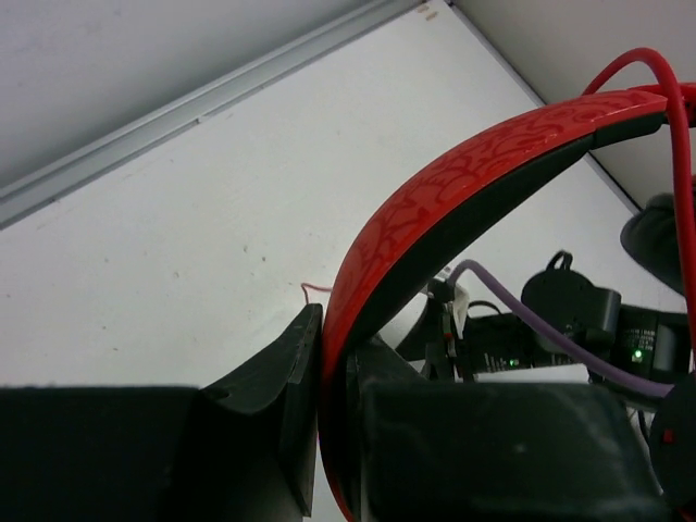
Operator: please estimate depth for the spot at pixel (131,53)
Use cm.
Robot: 50.8 centimeters.
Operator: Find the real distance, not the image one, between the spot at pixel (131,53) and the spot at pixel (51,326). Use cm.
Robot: 33.5 centimeters.
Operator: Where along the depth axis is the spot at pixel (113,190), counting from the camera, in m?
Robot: 0.530 meters.
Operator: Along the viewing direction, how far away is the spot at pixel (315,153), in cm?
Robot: 60.4 centimeters.
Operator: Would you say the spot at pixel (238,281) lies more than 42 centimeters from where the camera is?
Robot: Yes.
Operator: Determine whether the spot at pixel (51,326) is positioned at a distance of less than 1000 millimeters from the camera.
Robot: Yes.
